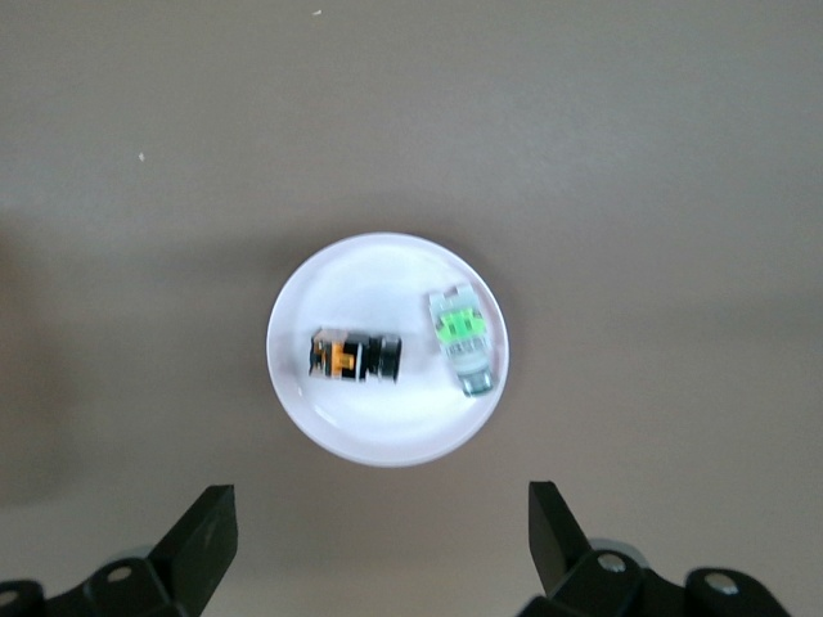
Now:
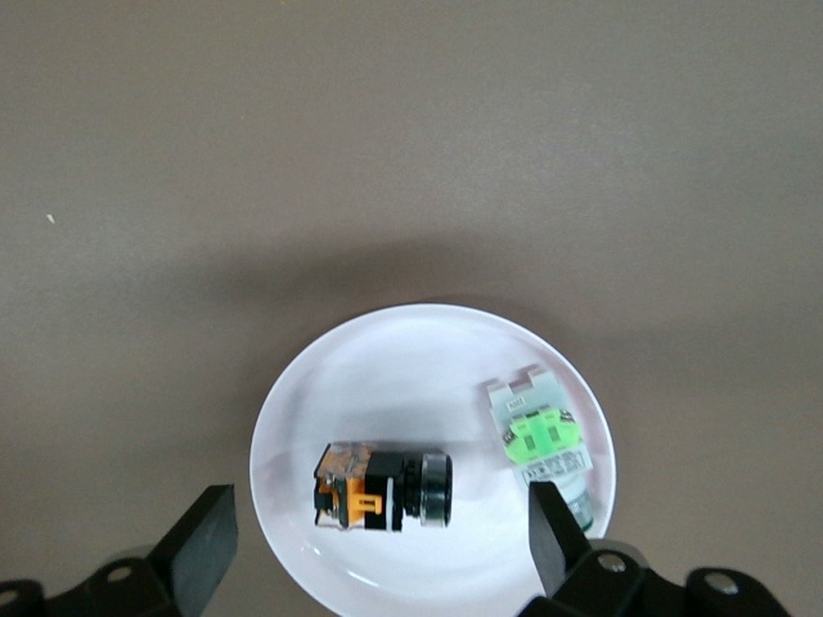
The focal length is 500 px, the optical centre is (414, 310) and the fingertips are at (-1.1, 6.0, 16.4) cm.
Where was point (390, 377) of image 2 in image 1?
[365, 284]
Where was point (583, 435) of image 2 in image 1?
[488, 329]
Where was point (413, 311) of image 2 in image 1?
[383, 239]
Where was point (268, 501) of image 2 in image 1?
[277, 363]
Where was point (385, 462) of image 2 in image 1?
[358, 337]
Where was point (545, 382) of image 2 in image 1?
[466, 292]
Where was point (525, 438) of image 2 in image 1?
[449, 326]
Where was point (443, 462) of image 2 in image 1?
[396, 341]
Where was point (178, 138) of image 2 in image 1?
[234, 110]
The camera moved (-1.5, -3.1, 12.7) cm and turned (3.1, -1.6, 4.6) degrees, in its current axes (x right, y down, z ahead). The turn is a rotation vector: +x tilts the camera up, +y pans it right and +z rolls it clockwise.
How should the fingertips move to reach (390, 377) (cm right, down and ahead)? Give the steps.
In image 1: (365, 284)
Lens distortion: small
Corrected for the turn = (365, 284) rotated by (-3.1, 1.6, -4.6) degrees = (378, 315)
Disparity in y = 315 − 377 = -62 px
Pixels from centre = 315 − 310 = 5 px
Depth = (focal length × move down − pixels from centre × move ahead) ÷ disparity = (500 × (-3.1) − 5 × 12.7) ÷ (-62) = (-1550 − 63.5) ÷ (-62) = -1613.5 ÷ (-62) = 26.0 cm
Right of the camera = (x − centre x) × depth ÷ focal length = (390 − 414) × 26.0 ÷ 500 = -1.2 cm
Down from the camera = (y − centre y) × depth ÷ focal length = (377 − 310) × 26.0 ÷ 500 = 3.5 cm
Offset = (right, down, depth) − fingertips = (-1.2, 3.5, 26.0) − (-1.1, 6.0, 16.4) = (-0.1, -2.5, 9.6) cm
Would the fingertips close on that exact spot? no
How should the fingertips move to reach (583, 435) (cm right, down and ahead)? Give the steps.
In image 1: (488, 329)
Lens distortion: small
Corrected for the turn = (488, 329) rotated by (-3.1, 1.6, -4.6) degrees = (505, 350)
Disparity in y = 350 − 435 = -85 px
Pixels from centre = 350 − 310 = 40 px
Depth = (focal length × move down − pixels from centre × move ahead) ÷ disparity = (500 × (-3.1) − 40 × 12.7) ÷ (-85) = (-1550 − 508) ÷ (-85) = -2058 ÷ (-85) = 24.2 cm
Right of the camera = (x − centre x) × depth ÷ focal length = (583 − 414) × 24.2 ÷ 500 = 8.2 cm
Down from the camera = (y − centre y) × depth ÷ focal length = (435 − 310) × 24.2 ÷ 500 = 6.0 cm
Offset = (right, down, depth) − fingertips = (8.2, 6.0, 24.2) − (-1.1, 6.0, 16.4) = (9.3, 0.0, 7.8) cm
Would the fingertips close on that exact spot? no
